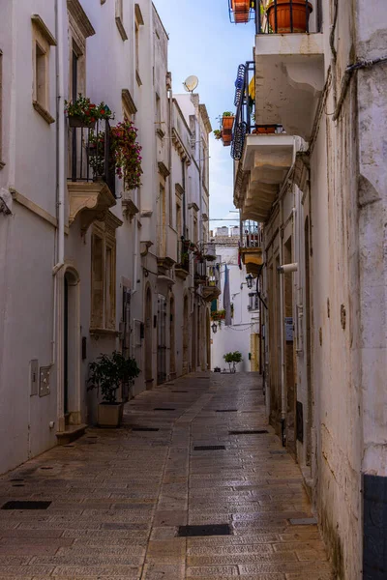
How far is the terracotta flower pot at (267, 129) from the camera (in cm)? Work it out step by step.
Opposite edges: (255, 130), (276, 129)
True size ≈ 26.5 cm
Size in pixels = sqrt((276 - 255)^2 + (130 - 129)^2) = 21 px
Focal length ≈ 820 px
Depth = focal length * true size / size in pixels = 820 * 26.5 / 21 = 1034.8 cm
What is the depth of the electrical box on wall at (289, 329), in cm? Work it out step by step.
Opposite edges: (289, 317), (289, 342)
True size ≈ 32.2 cm
Size in pixels = 342 - 317 = 25 px
Depth = focal length * true size / size in pixels = 820 * 32.2 / 25 = 1056.2 cm
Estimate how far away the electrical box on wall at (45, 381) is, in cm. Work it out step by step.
Opposite edges: (45, 366), (44, 396)
True size ≈ 39.7 cm
Size in pixels = sqrt((45 - 44)^2 + (396 - 366)^2) = 30 px
Depth = focal length * true size / size in pixels = 820 * 39.7 / 30 = 1085.1 cm
